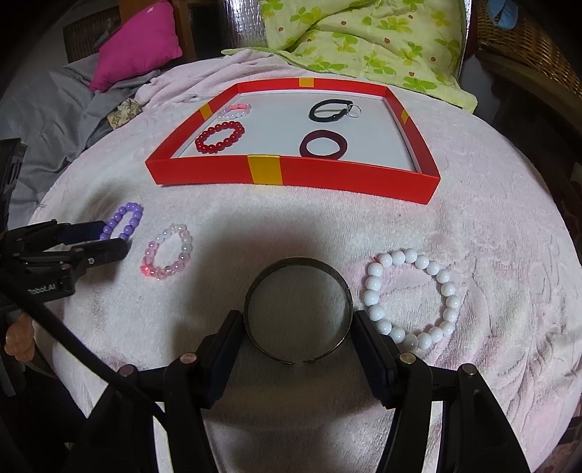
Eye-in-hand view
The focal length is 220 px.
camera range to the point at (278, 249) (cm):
14.4
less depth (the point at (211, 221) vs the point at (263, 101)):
point at (211, 221)
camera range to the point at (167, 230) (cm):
16.0
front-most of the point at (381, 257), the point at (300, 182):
point at (381, 257)
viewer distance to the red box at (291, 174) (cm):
16.2
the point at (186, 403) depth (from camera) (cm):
5.0
